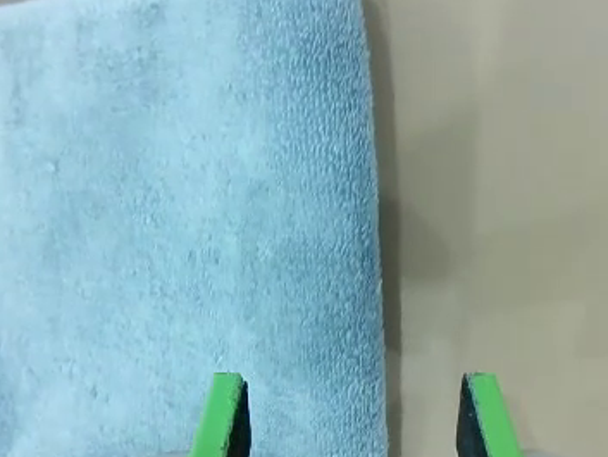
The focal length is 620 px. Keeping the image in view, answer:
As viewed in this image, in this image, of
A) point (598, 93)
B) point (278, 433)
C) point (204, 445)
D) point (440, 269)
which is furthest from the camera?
point (278, 433)

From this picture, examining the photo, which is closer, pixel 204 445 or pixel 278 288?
pixel 204 445

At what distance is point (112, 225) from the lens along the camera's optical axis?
20.0 centimetres

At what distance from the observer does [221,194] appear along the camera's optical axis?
184 mm

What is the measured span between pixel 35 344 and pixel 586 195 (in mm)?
198

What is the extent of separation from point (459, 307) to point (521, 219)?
0.031m

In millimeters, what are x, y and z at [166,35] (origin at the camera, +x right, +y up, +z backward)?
(-41, 57, -177)

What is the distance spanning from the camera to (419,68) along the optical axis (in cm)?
16.0

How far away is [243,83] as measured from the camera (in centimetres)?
17.2

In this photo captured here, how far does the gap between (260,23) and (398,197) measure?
61 millimetres

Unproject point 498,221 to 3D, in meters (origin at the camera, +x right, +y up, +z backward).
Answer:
(0.052, 0.002, -0.163)

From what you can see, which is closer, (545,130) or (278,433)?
(545,130)

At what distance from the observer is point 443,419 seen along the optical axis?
18.1 centimetres

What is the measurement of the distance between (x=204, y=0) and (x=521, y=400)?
0.148m

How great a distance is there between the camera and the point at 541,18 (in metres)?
0.147

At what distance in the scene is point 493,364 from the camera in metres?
0.172

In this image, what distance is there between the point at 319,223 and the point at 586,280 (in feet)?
0.250

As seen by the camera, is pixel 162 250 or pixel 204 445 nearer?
pixel 204 445

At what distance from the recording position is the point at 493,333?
170 mm

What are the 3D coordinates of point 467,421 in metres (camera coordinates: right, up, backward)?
(0.033, -0.040, -0.121)

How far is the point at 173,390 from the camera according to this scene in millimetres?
205

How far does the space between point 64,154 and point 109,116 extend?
0.023 meters

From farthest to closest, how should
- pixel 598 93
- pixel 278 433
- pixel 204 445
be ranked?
pixel 278 433, pixel 598 93, pixel 204 445
